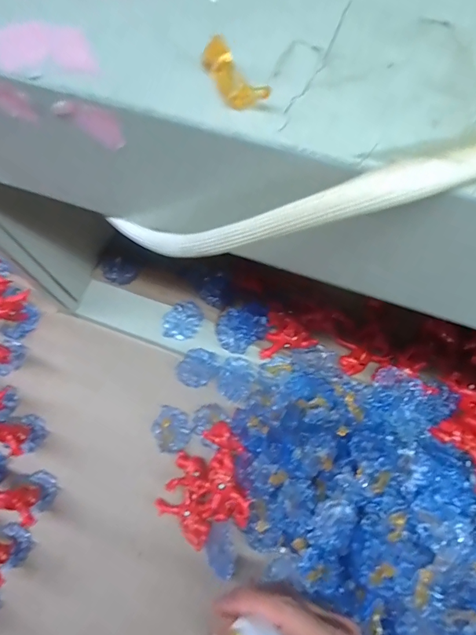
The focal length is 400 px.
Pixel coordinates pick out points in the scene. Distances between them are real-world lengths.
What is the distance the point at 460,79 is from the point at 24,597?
16.08 inches

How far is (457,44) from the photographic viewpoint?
0.375 feet

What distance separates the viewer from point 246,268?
1.196 feet

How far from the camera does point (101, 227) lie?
15.11 inches

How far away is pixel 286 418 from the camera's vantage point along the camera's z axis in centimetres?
32.6

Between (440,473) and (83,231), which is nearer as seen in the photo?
(440,473)

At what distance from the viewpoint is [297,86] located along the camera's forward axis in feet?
0.362

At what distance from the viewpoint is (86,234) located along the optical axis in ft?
1.221

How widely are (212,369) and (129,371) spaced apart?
10.7 cm

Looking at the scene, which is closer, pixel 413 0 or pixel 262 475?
pixel 413 0

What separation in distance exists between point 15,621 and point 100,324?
0.244 metres

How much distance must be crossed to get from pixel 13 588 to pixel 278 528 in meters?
0.210

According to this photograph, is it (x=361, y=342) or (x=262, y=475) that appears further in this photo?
(x=361, y=342)

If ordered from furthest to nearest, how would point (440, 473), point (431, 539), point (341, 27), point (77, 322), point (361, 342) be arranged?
point (77, 322)
point (361, 342)
point (440, 473)
point (431, 539)
point (341, 27)

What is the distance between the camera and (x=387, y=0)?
0.123m

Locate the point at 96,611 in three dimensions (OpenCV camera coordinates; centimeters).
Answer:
(-10.6, 22.1, 30.4)

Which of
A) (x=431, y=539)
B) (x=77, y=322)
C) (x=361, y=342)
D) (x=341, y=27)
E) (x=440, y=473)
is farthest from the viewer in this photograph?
(x=77, y=322)

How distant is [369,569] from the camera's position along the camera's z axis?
25.7 cm

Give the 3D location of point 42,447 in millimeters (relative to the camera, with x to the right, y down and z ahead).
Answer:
(-183, 122, 378)

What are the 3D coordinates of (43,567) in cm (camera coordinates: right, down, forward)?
(-15.2, 19.6, 31.7)

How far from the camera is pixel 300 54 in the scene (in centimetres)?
11.5

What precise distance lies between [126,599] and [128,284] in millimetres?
258

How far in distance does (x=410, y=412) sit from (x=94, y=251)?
31.5cm
